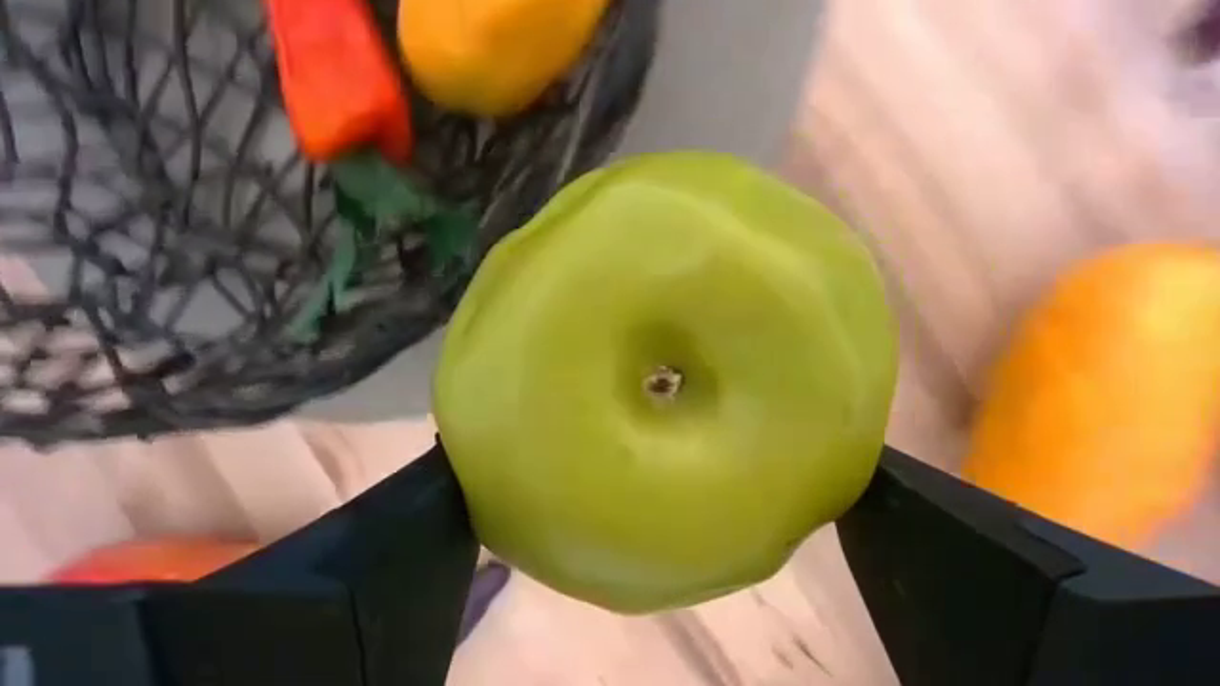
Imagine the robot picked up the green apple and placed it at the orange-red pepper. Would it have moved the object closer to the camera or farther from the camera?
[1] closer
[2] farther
2
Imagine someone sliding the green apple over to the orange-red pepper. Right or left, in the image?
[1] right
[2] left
2
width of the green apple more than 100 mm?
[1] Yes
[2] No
2
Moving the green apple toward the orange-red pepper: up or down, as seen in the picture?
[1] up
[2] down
1
